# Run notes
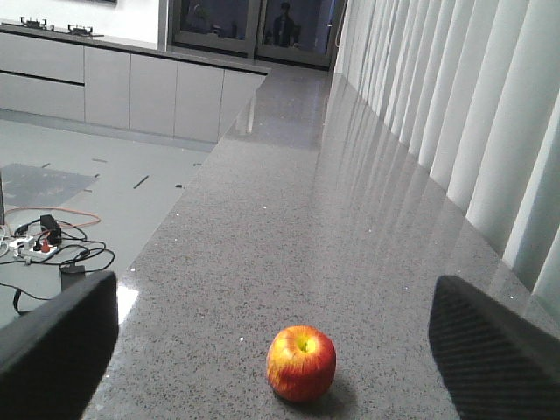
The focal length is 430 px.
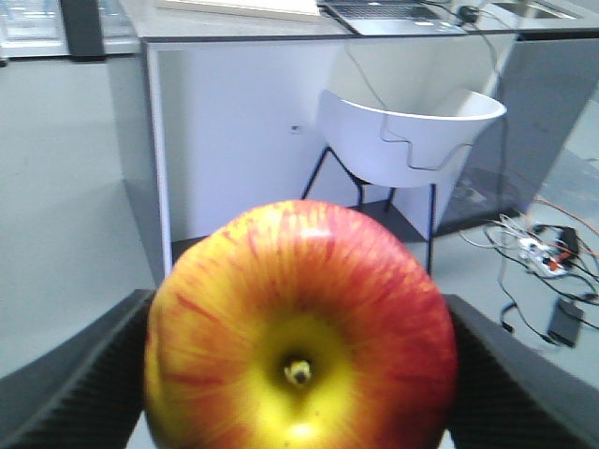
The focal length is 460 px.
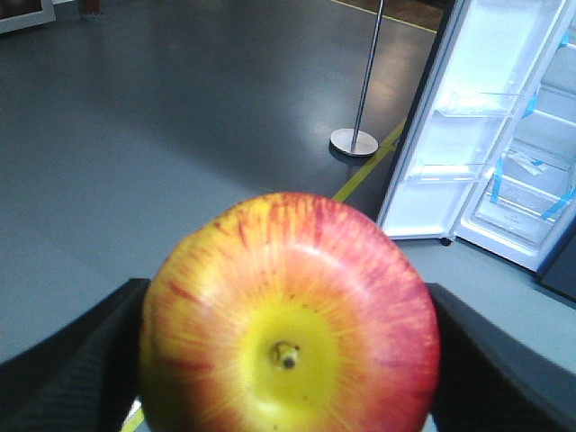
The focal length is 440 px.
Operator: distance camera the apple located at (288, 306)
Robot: That's 9.5 centimetres.
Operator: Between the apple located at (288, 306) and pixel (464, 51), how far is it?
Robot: I'd say 140.5 centimetres.
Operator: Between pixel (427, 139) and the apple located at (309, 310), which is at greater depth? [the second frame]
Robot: Pixel (427, 139) is further away.
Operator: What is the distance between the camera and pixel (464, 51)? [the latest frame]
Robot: It's 131.3 centimetres away.
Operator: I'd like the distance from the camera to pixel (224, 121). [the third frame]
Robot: I'd estimate 251.5 centimetres.
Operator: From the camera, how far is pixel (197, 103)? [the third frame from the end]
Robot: Pixel (197, 103) sits about 385.7 centimetres away.
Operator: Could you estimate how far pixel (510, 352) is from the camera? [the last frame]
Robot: 8.7 centimetres or so.
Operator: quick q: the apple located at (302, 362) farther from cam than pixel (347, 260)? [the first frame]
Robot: No
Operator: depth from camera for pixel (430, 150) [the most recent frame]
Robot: That's 153.8 centimetres.
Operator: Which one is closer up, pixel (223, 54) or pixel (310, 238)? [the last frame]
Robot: It looks like pixel (310, 238) is nearer.
